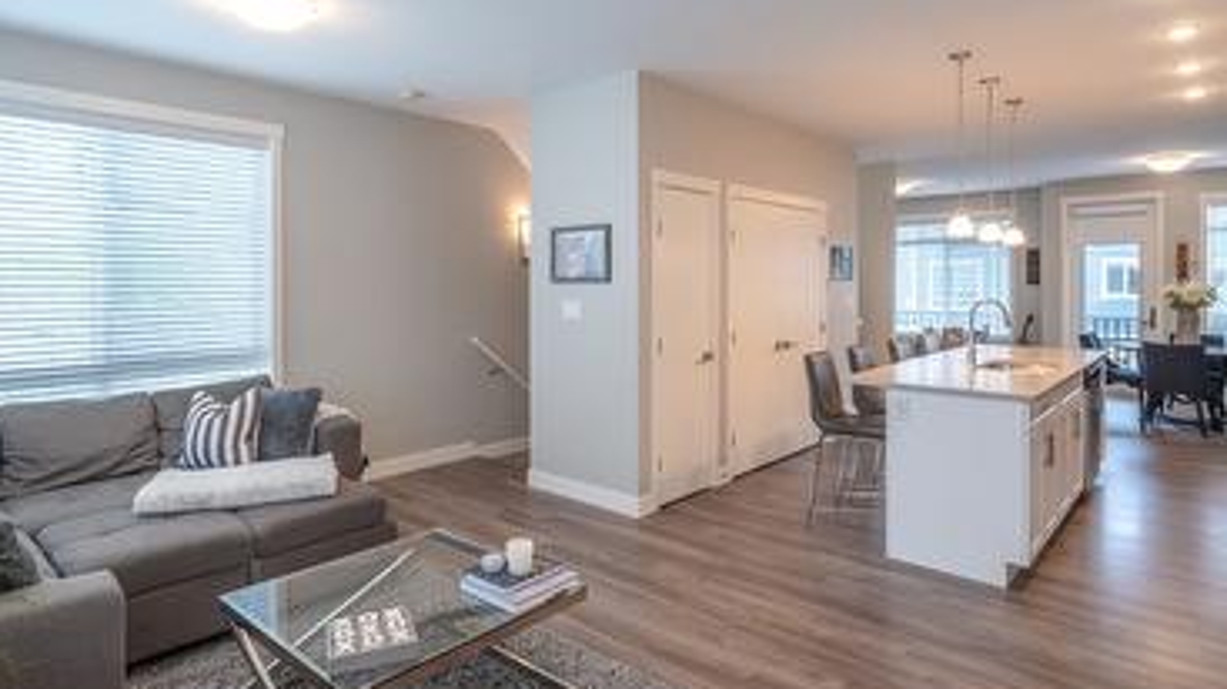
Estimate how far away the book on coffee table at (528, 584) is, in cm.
224.8
